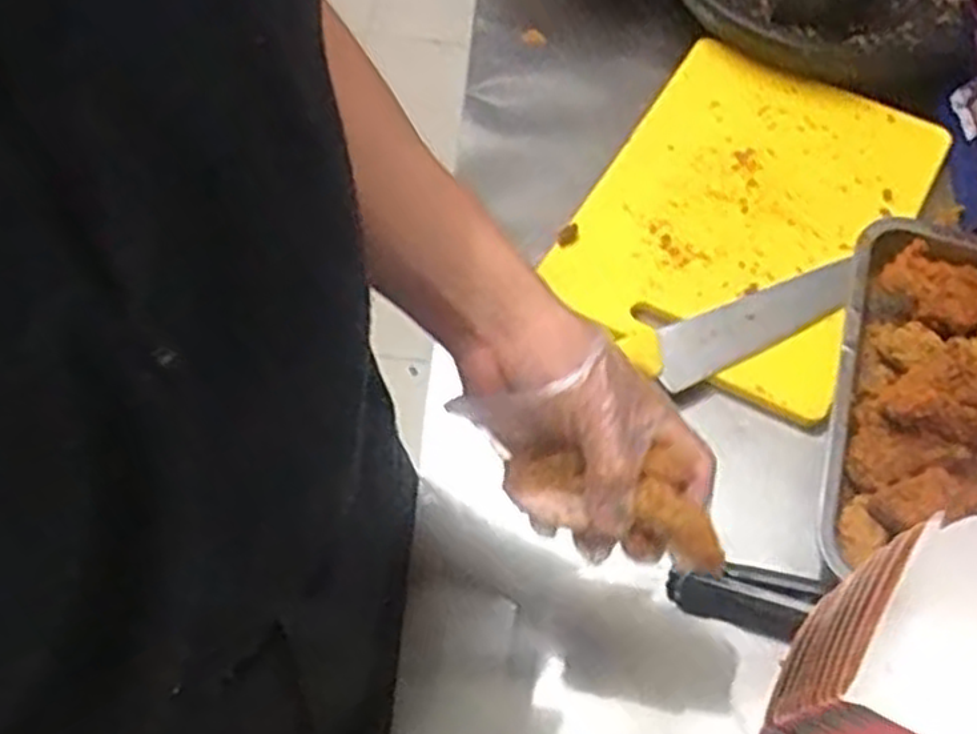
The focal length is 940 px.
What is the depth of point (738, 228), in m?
0.77
